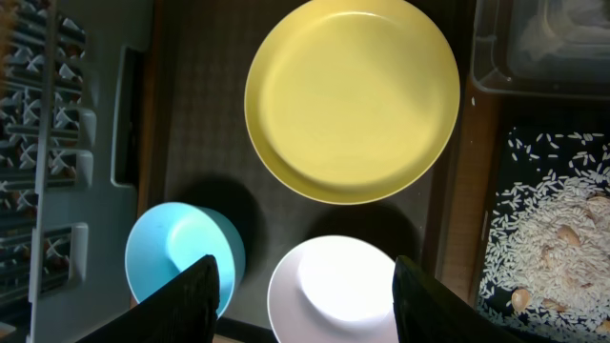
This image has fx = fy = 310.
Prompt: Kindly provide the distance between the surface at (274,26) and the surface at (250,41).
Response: That's roughly 0.029 metres.

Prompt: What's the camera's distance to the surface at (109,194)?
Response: I'd say 0.319 metres.

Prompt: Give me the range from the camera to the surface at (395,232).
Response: 0.274 metres from the camera.

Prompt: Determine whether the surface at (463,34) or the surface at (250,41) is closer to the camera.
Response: The surface at (463,34) is the nearer one.

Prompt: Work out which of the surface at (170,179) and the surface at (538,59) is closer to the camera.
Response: The surface at (538,59) is closer.

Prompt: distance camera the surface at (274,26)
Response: Roughly 0.303 metres.

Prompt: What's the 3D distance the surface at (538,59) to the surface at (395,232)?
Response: approx 0.177 metres

